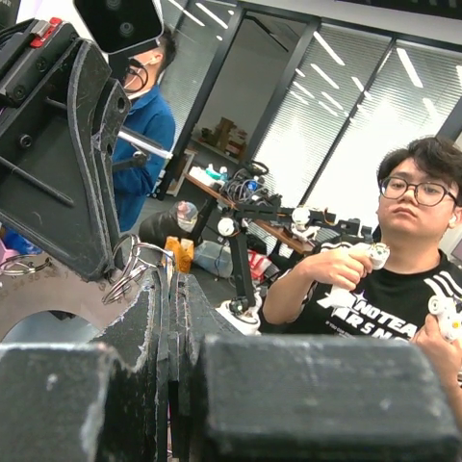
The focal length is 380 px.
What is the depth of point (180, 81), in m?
4.80
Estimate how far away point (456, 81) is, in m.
3.37
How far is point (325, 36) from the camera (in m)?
3.99
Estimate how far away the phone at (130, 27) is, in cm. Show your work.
Real span ~ 4.4 cm
Edge pixels: (88, 27), (163, 27)
Apparent span = 163 - 88 = 75 px
Distance = focal length * real span / apparent span = 380 * 4.4 / 75 = 22.3 cm
